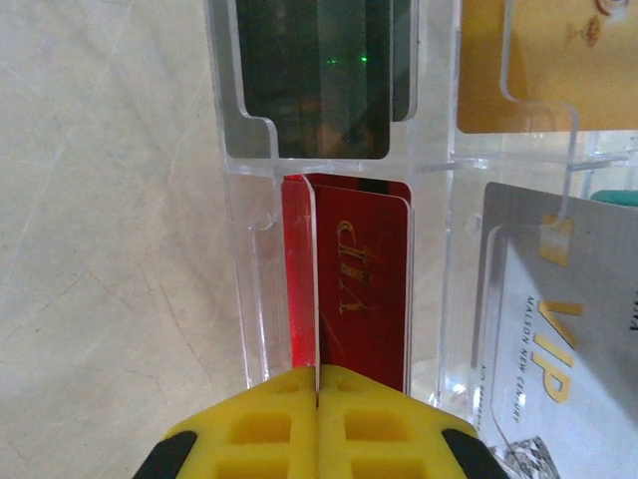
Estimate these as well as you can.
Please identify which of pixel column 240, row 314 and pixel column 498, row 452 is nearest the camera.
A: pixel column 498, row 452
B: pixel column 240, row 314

A

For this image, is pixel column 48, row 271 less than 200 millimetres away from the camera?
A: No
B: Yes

B

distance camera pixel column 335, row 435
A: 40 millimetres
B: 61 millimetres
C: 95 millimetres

B

